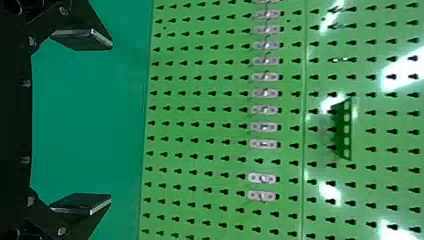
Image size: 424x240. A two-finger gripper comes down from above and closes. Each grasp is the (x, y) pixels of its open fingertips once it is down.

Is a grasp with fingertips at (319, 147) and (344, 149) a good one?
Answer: No

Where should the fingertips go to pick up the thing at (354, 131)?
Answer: [[336, 135], [363, 130]]

